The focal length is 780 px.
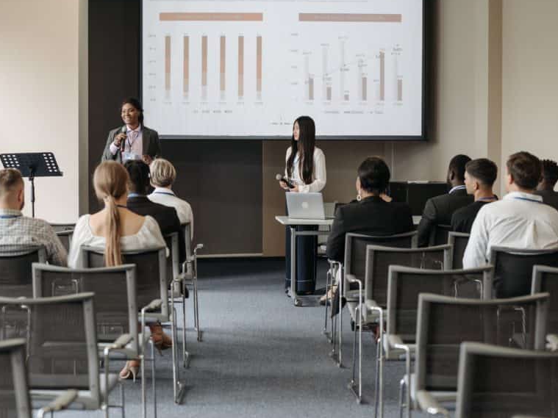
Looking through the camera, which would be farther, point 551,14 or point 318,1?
point 318,1

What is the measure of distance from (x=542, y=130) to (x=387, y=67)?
2.05 m

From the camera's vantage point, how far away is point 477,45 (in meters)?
8.02

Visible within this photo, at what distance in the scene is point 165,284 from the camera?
12.1 ft

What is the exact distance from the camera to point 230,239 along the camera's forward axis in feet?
31.6

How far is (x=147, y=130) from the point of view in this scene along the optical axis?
7.15 metres

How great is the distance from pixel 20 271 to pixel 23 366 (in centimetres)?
165

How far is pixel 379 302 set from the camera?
149 inches

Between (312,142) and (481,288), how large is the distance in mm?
4087

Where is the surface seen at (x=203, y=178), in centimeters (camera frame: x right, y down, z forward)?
(-92, -37, 947)

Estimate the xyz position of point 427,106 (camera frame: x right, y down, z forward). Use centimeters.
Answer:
(167, -115, 883)

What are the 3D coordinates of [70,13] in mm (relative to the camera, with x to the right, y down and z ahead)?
(-2110, -1977, 7796)

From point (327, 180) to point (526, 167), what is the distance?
230 inches

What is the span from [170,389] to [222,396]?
0.32 meters

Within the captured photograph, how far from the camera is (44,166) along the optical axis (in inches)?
271

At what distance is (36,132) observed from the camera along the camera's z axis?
7.74 m

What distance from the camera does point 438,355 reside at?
2548 millimetres

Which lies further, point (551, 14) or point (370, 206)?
point (551, 14)

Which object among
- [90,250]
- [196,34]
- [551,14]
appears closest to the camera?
[90,250]

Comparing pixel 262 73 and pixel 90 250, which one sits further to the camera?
pixel 262 73

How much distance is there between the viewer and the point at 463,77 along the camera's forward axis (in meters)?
8.28

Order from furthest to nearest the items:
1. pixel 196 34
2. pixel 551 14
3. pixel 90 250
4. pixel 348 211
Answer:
pixel 196 34 > pixel 551 14 > pixel 348 211 > pixel 90 250

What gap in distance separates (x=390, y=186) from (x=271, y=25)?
7.41ft
